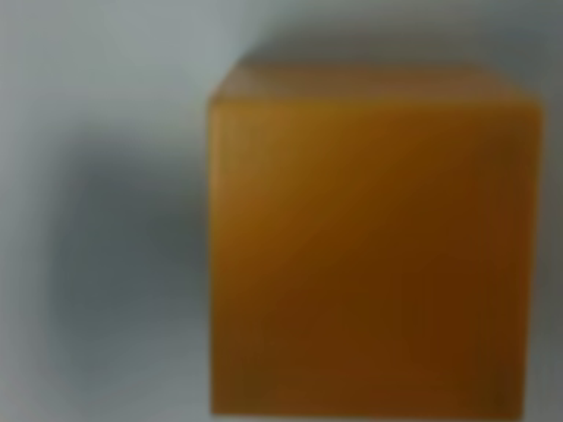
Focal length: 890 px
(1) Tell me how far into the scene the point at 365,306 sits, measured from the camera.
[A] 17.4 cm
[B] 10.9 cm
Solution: [B] 10.9 cm
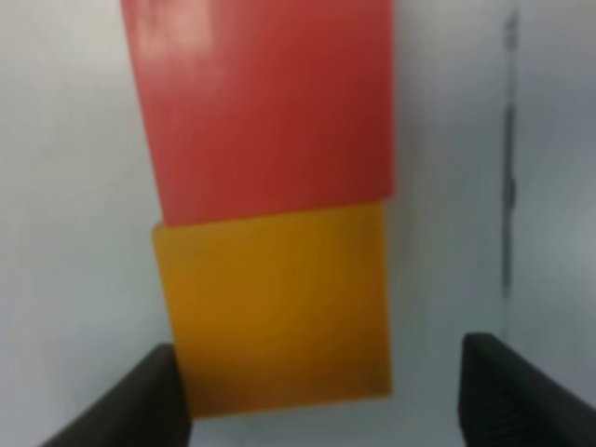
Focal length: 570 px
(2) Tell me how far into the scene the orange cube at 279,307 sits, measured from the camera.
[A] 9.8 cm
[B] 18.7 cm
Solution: [A] 9.8 cm
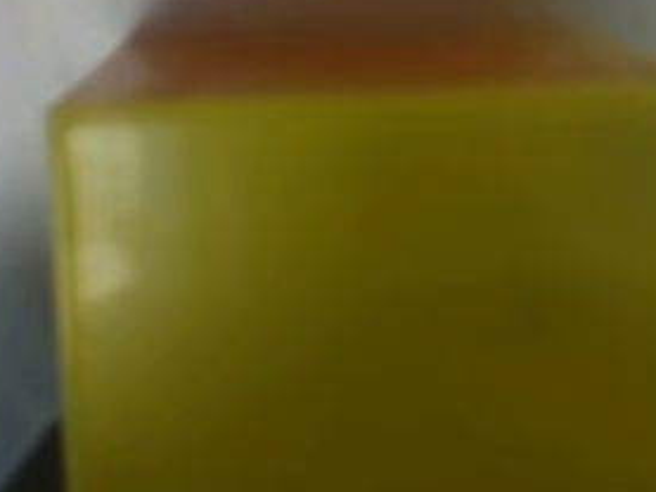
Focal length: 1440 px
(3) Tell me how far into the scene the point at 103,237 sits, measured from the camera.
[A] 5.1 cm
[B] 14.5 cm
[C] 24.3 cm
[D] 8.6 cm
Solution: [D] 8.6 cm
